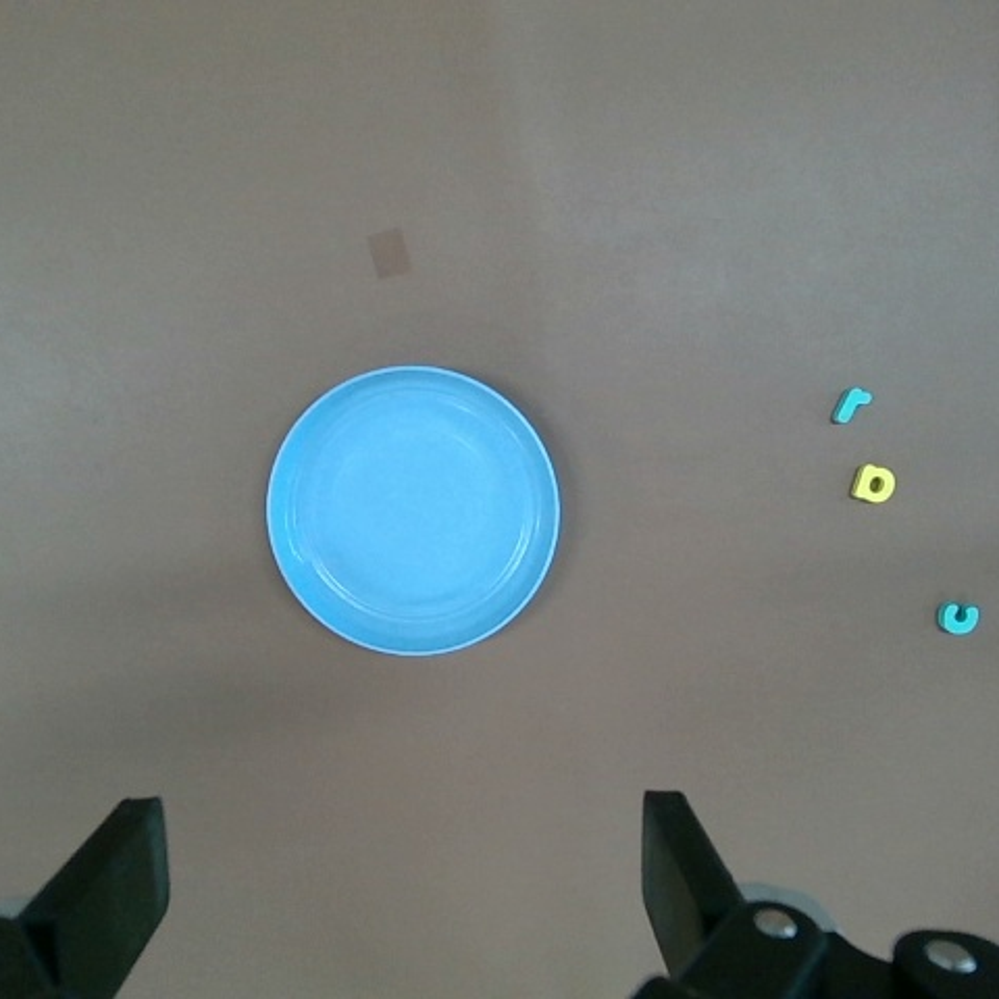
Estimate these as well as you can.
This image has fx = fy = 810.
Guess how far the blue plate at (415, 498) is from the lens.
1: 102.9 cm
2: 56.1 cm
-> 2: 56.1 cm
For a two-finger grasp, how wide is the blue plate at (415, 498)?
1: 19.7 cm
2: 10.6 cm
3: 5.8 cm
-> 1: 19.7 cm
